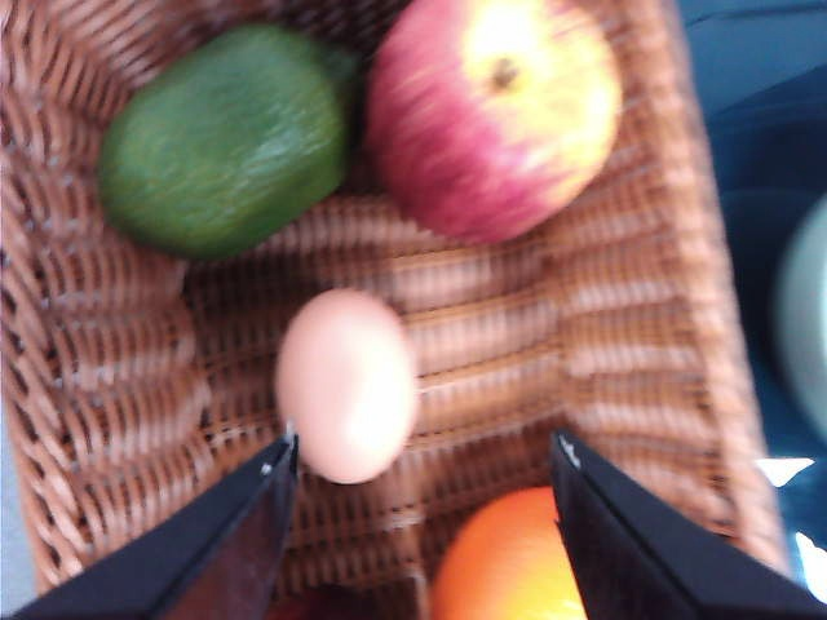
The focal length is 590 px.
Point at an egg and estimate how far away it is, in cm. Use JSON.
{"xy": [345, 367], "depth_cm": 17.2}
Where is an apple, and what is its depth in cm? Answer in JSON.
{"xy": [495, 96], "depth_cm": 14.8}
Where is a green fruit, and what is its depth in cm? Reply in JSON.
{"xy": [222, 149], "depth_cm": 15.2}
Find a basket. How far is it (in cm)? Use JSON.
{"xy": [589, 326], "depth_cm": 20.9}
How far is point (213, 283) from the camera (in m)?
0.203
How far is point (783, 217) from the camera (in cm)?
24.7
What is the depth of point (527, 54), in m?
0.153
